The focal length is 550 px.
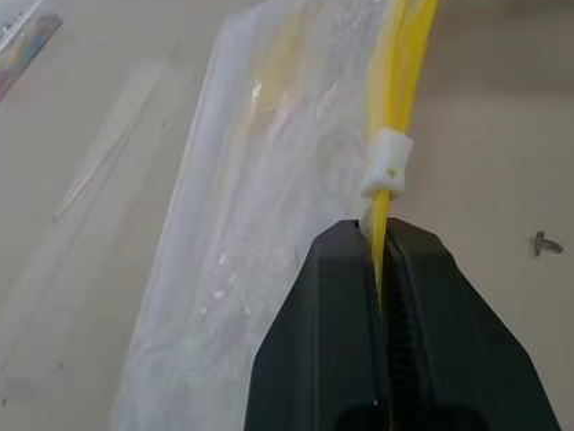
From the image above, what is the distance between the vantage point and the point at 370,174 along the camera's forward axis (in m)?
0.09

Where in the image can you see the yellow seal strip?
(406, 39)

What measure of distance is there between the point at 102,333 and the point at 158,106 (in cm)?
11.7

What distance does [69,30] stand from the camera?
1.312ft

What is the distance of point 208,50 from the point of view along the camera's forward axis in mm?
274

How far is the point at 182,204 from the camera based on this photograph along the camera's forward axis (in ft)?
0.74

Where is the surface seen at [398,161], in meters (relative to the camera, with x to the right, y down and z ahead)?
(0.020, -0.010, 0.096)

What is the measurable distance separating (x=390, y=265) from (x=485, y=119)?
0.10m

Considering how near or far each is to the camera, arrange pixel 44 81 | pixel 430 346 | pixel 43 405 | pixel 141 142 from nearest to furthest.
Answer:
pixel 430 346, pixel 43 405, pixel 141 142, pixel 44 81

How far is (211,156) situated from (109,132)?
87mm

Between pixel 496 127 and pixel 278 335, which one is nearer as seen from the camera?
pixel 278 335

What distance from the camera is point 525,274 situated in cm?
13.5

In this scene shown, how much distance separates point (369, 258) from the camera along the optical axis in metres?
0.08

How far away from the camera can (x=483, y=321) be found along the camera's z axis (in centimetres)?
6.8

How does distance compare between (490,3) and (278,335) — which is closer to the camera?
(278,335)

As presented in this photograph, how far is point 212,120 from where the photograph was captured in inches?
9.55

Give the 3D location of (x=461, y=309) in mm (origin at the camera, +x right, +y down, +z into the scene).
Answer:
(23, 12, 69)

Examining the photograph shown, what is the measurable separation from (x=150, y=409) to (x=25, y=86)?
11.82 inches
